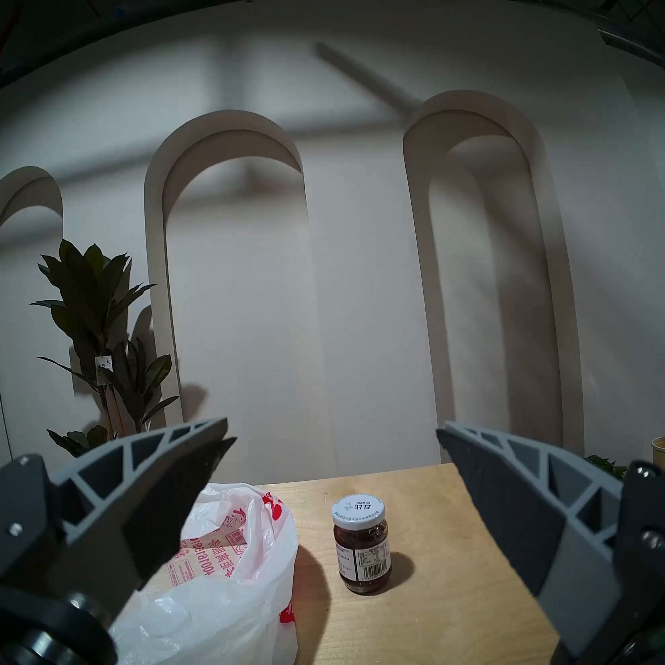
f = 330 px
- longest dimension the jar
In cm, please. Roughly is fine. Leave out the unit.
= 11
